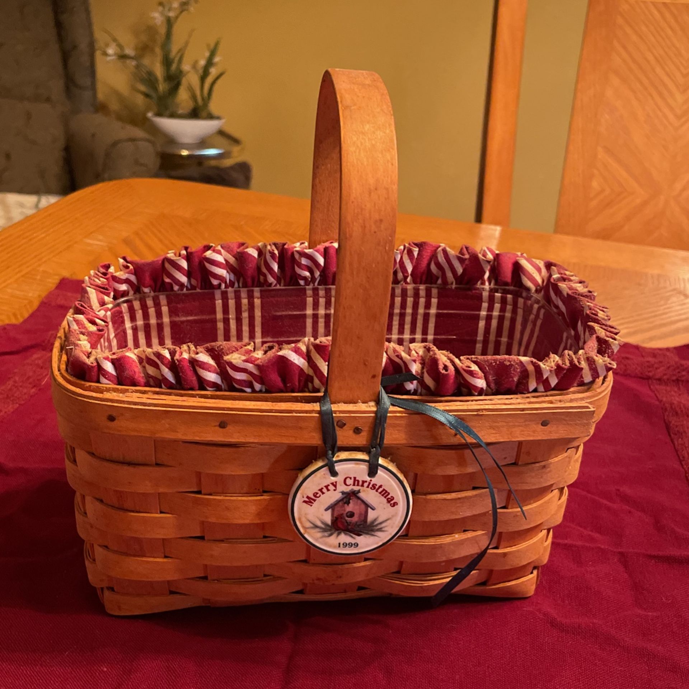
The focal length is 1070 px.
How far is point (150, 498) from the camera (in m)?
0.53
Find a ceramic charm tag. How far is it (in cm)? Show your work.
Pixel: (349, 504)
Edges: (290, 508), (410, 501)
Apparent size = √((410 - 290)² + (508 - 501)²) = 120 px
True size ≈ 5.8 cm
Depth = focal length · true size / apparent size = 1070 · 5.8 / 120 = 51.7 cm
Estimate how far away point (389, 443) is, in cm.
51.1
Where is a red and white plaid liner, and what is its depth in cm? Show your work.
Pixel: (293, 320)
Edges: (69, 320), (615, 328)
Apparent size = √((615 - 69)² + (328 - 320)²) = 546 px
True size ≈ 33.4 cm
Depth = focal length · true size / apparent size = 1070 · 33.4 / 546 = 65.5 cm
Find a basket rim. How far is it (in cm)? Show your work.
Pixel: (303, 413)
Edges: (55, 405), (596, 417)
Apparent size = √((596 - 55)² + (417 - 405)²) = 541 px
True size ≈ 25.6 cm
Depth = focal length · true size / apparent size = 1070 · 25.6 / 541 = 50.6 cm
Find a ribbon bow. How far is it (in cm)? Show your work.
Pixel: (380, 441)
Edges: (327, 388), (492, 541)
Apparent size = √((492 - 327)² + (541 - 388)²) = 225 px
True size ≈ 10.7 cm
Depth = focal length · true size / apparent size = 1070 · 10.7 / 225 = 50.9 cm
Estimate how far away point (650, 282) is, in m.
0.97
